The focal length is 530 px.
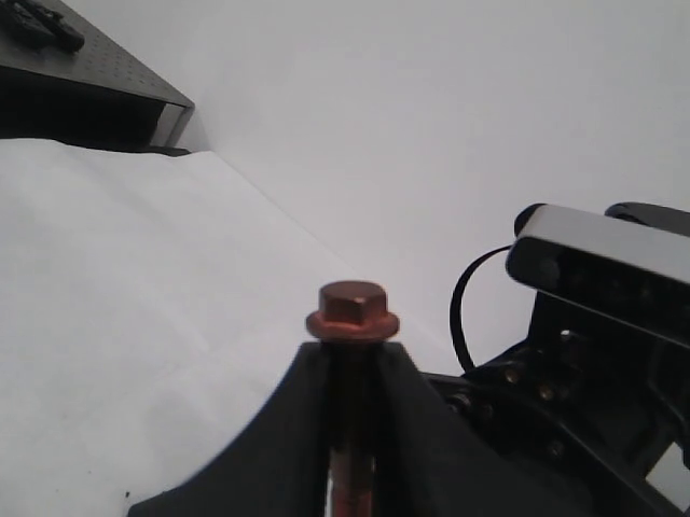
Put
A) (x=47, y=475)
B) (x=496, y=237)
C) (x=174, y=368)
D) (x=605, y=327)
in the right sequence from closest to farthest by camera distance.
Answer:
(x=605, y=327) < (x=47, y=475) < (x=174, y=368) < (x=496, y=237)

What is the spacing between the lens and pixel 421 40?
0.695 meters

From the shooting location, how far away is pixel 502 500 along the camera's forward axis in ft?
0.203

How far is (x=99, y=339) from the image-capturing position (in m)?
0.364

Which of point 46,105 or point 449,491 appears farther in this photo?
point 46,105

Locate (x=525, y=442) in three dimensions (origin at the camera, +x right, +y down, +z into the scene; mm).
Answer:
(56, 64, 167)

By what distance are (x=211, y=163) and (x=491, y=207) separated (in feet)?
1.333

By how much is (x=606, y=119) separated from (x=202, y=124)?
1.879 feet

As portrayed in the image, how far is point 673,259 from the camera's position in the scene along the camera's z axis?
15.1 centimetres

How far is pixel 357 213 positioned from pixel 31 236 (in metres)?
0.430

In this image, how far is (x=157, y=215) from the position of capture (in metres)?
0.558

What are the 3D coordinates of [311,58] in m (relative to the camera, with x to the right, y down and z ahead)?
(-0.049, -0.252, 0.758)

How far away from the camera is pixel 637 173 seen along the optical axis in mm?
620

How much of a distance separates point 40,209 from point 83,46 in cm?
39.7

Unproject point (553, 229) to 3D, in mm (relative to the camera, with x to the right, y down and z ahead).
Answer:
(65, -2, 168)

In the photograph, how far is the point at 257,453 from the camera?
2.89 inches

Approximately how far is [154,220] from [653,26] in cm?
57.8

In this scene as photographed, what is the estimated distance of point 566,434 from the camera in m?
0.159

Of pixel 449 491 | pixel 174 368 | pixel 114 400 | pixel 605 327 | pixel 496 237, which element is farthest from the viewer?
pixel 496 237

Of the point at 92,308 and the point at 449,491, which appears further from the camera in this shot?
the point at 92,308

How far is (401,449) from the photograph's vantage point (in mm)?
76

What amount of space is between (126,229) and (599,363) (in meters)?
0.430

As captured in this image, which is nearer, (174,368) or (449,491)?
(449,491)
